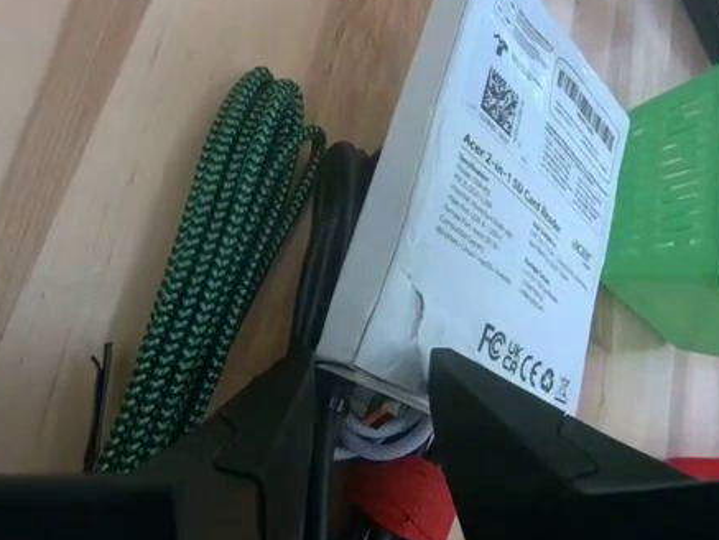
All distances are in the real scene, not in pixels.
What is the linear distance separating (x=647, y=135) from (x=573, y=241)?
14.6 centimetres

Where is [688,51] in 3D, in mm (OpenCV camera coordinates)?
(245, -163, 415)

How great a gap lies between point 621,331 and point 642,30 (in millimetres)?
194

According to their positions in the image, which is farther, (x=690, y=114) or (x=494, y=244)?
(x=690, y=114)

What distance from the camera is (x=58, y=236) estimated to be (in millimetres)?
99

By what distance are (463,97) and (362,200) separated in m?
0.03

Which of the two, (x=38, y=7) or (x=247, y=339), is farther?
(x=247, y=339)

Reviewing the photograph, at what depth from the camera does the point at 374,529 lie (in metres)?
0.13

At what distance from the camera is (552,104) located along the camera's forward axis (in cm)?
14.9

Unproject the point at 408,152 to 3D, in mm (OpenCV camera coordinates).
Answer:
(10, -25, 115)

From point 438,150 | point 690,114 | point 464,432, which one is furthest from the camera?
point 690,114

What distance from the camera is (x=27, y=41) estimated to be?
0.10 metres

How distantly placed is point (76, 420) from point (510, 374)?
0.10m

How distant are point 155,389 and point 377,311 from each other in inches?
1.73

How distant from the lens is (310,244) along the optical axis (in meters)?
0.13

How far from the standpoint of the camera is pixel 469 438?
0.09 m

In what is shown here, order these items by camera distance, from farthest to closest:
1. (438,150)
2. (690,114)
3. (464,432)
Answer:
(690,114), (438,150), (464,432)

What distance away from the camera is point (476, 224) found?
12.3cm

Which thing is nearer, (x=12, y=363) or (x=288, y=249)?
(x=12, y=363)

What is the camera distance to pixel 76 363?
0.10 metres

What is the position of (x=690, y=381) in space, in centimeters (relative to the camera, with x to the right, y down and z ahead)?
(21.8, 7.3, 36.5)

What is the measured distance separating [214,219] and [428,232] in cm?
4.5

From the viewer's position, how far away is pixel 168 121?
117 millimetres
